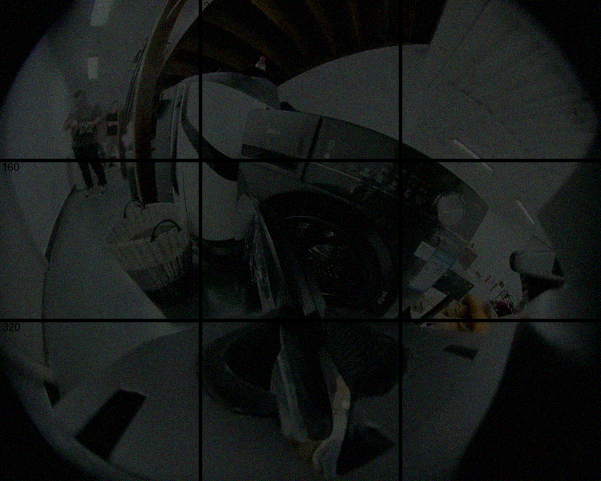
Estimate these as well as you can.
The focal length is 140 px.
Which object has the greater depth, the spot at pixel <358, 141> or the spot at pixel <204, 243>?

spot at pixel <204, 243>

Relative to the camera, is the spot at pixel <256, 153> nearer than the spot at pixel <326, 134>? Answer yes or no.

no

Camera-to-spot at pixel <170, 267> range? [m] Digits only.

0.503

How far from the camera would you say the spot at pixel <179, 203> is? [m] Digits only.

0.608

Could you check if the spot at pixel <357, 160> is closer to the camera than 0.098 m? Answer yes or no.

no

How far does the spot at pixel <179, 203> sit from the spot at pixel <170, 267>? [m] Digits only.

0.348

